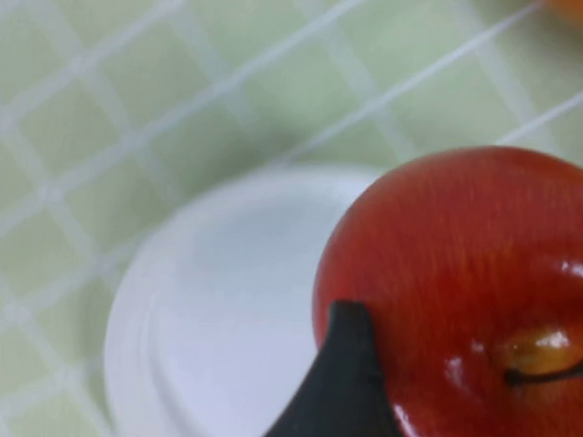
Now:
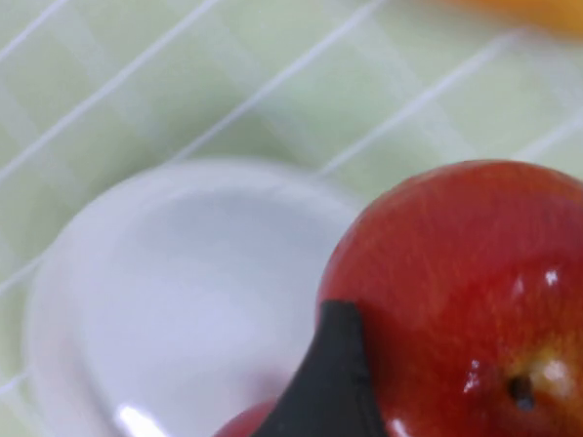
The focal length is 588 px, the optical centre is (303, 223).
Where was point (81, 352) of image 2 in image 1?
[160, 340]
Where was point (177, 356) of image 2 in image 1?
[257, 351]
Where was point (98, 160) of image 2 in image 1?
[197, 148]
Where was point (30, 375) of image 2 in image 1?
[111, 360]
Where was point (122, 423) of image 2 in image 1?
[193, 414]
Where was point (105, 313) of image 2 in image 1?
[189, 302]
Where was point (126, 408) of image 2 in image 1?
[198, 399]
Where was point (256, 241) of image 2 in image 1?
hidden
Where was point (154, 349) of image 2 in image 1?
[234, 342]
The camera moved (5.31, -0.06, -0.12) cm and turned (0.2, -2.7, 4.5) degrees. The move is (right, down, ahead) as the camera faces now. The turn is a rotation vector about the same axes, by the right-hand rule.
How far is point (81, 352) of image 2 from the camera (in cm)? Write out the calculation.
Match in image 1: (160, 340)
Lens distortion: small
Corrected for the turn = (160, 340) rotated by (-0.2, 2.7, -4.5) degrees = (198, 351)
Disparity in x = 198 - 81 = 117 px
Pixels from centre = 198 - 303 = -105 px
Depth = (focal length · move right - pixels from centre · move ahead) / disparity = (588 · 5.31 - (-105) · (-0.12)) / 117 = (3122.28 - 12.6) / 117 = 3109.68 / 117 = 26.6 cm
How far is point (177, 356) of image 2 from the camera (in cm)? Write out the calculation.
Match in image 1: (257, 351)
Lens distortion: small
Corrected for the turn = (257, 351) rotated by (-0.2, 2.7, -4.5) degrees = (295, 355)
Disparity in x = 295 - 177 = 118 px
Pixels from centre = 295 - 303 = -8 px
Depth = (focal length · move right - pixels from centre · move ahead) / disparity = (588 · 5.31 - (-8) · (-0.12)) / 118 = (3122.28 - 0.96) / 118 = 3121.32 / 118 = 26.5 cm
